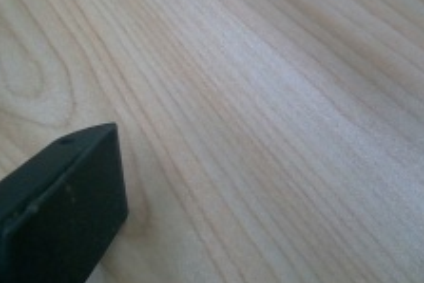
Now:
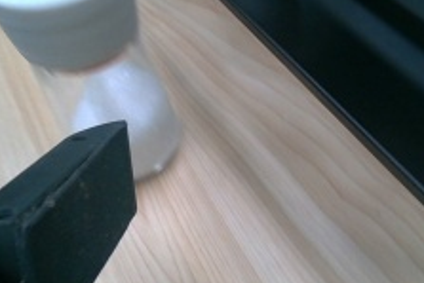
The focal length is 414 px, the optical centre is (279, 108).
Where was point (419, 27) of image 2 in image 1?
out of view
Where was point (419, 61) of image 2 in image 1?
out of view
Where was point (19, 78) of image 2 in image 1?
out of view
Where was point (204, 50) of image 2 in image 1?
out of view
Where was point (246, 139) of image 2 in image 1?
out of view
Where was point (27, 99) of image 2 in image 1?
out of view
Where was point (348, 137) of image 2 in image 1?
out of view
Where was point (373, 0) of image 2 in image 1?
out of view
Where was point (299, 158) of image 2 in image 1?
out of view
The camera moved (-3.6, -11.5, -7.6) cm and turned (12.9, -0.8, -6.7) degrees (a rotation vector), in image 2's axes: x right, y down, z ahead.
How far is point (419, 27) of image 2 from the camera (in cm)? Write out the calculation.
Same point in image 1: out of view, so can't triangulate
Depth ≈ 34.7 cm
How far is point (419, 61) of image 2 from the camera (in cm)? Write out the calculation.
Same point in image 1: out of view, so can't triangulate
Depth ≈ 32.1 cm
